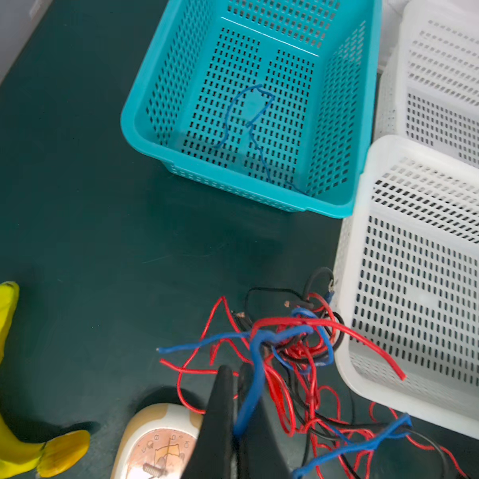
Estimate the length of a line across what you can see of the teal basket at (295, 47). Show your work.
Physical size ≈ 27.3 cm
Edge pixels: (132, 87), (372, 110)
Size in the image = √((372 - 132)² + (110 - 87)²) = 241 px
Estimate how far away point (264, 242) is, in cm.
36.8
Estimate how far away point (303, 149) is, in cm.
41.3
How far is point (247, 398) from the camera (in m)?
0.08
